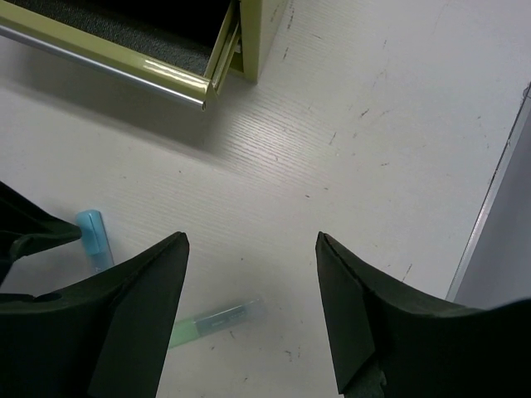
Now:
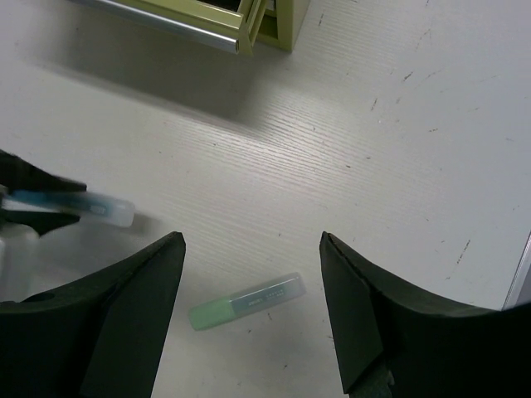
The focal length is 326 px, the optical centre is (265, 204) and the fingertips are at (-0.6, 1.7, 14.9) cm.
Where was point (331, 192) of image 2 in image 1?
[291, 220]
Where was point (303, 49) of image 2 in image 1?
[268, 80]
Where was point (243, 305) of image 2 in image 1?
[207, 326]
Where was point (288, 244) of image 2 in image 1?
[249, 267]
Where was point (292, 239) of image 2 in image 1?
[253, 263]
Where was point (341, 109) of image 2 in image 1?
[302, 141]
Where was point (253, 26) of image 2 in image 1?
[219, 80]
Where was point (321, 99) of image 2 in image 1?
[284, 131]
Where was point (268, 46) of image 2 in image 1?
[234, 76]
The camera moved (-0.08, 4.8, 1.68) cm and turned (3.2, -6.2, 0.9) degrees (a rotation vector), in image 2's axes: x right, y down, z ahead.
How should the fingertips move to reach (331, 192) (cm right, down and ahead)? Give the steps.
In image 1: (291, 220)
Lens distortion: small
Without the rotation = (291, 220) rotated by (-3.2, 6.2, -0.9) degrees = (328, 238)
Shift in y = 238 − 192 = 46 px
Pixels from centre = 238 − 204 = 34 px
Depth = (focal length × move down − pixels from centre × move ahead) / shift = (326 × 4.8 − 34 × 1.68) / 46 = (1564.8 − 57.12) / 46 = 1507.68 / 46 = 32.8 cm
Right of the camera = (x − centre x) × depth / focal length = (331 − 265) × 32.8 / 326 = 6.6 cm
Down from the camera = (y − centre y) × depth / focal length = (192 − 204) × 32.8 / 326 = -1.2 cm
From the fingertips = (right, down, depth) − fingertips = (6.6, -1.2, 32.8) − (-0.6, 1.7, 14.9) = (7.2, -2.9, 17.9) cm
Between the fingers? no
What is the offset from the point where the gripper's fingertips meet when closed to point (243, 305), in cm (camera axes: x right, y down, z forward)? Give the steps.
In image 1: (207, 326)
Lens distortion: small
Without the rotation = (207, 326) rotated by (-3.2, 6.2, -0.9) degrees = (244, 346)
Shift in y = 346 − 305 = 41 px
Pixels from centre = 346 − 204 = 142 px
Depth = (focal length × move down − pixels from centre × move ahead) / shift = (326 × 4.8 − 142 × 1.68) / 41 = (1564.8 − 238.56) / 41 = 1326.24 / 41 = 32.3 cm
Right of the camera = (x − centre x) × depth / focal length = (243 − 265) × 32.3 / 326 = -2.2 cm
Down from the camera = (y − centre y) × depth / focal length = (305 − 204) × 32.3 / 326 = 10.0 cm
From the fingertips = (right, down, depth) − fingertips = (-2.2, 10.0, 32.3) − (-0.6, 1.7, 14.9) = (-1.6, 8.3, 17.4) cm
Between the fingers? no
